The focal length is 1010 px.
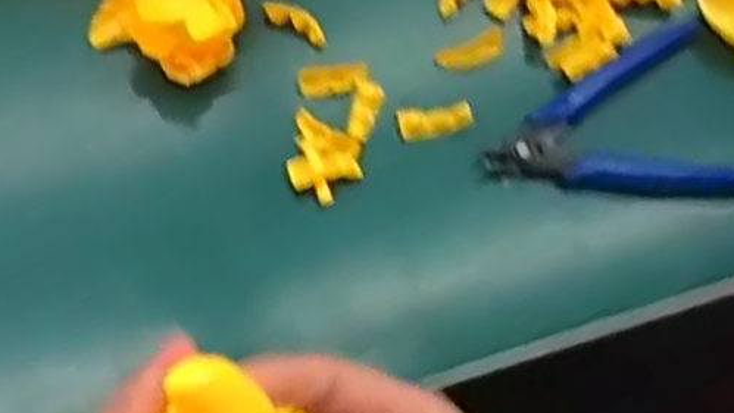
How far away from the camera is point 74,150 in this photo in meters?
0.497

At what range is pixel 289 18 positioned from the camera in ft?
1.423

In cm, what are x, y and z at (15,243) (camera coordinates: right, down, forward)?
(-17.6, 1.8, 49.5)

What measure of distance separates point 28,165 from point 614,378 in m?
0.450

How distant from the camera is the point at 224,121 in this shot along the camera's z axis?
0.518m

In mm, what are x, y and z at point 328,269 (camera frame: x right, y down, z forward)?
(-23, 37, 591)

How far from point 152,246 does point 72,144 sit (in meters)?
0.073

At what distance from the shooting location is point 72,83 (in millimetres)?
484

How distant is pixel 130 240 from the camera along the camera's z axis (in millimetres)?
528

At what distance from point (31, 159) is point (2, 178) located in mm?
17

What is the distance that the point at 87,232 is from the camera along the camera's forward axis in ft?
1.689

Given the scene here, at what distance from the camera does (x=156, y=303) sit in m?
0.544

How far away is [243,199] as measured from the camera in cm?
54.9

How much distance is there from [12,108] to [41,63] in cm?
2.6

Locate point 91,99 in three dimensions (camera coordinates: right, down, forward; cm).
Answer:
(-13.8, -5.4, 49.5)

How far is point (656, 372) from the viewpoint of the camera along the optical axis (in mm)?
731
